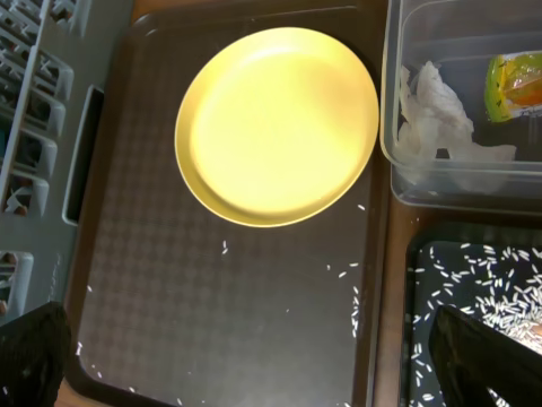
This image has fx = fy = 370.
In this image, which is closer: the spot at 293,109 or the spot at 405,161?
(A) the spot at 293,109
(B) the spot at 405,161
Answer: B
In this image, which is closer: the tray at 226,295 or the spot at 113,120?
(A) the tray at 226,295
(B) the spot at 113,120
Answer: A
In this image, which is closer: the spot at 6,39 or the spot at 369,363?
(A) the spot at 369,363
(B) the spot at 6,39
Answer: A
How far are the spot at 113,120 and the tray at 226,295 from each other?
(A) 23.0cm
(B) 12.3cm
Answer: A
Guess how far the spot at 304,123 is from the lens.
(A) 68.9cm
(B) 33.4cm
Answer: B
